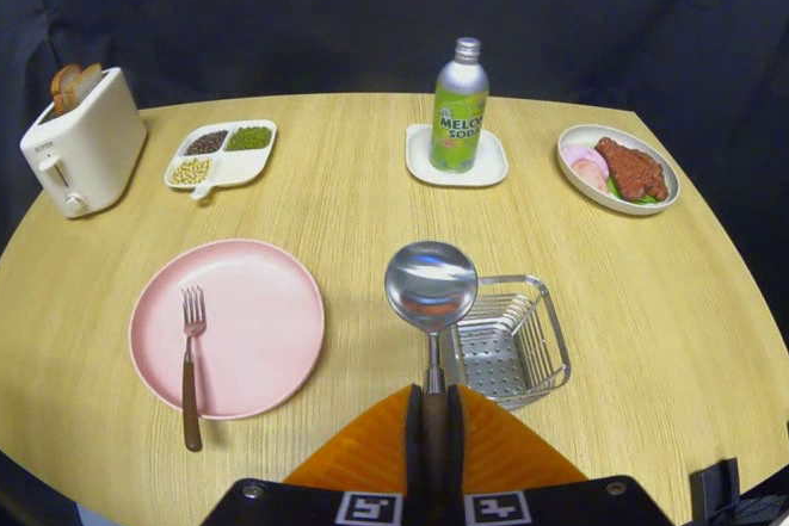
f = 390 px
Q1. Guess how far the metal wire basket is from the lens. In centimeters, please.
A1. It's roughly 31.6 cm from the lens.

